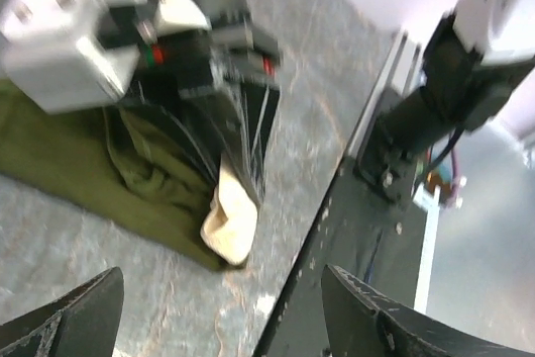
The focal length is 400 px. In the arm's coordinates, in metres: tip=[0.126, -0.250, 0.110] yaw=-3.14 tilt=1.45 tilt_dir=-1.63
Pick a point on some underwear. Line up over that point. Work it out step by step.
Underwear: pixel (70, 151)
Going straight down, the gripper lands at: (145, 344)
Gap right in the picture ≈ -0.066 m
Gap up in the picture ≈ 0.110 m
Picture right, in the arm's axes = (cos(yaw), sin(yaw)) = (cos(-3.14), sin(-3.14)) = (-1.000, -0.002)
Picture up, in the arm's axes = (-sin(yaw), cos(yaw)) = (0.002, -1.000)
Move = gap right × picture right + gap up × picture up = -0.066 × (-1.000, -0.002) + 0.110 × (0.002, -1.000) = (0.066, -0.110) m
Target = tip + move = (0.126, -0.250) + (0.066, -0.110) = (0.192, -0.360) m
Length of the move = √(0.066² + (-0.110)²) = 0.128 m
Lined up before the move (within 0.02 m)? 0.128 ≥ 0.02, so no
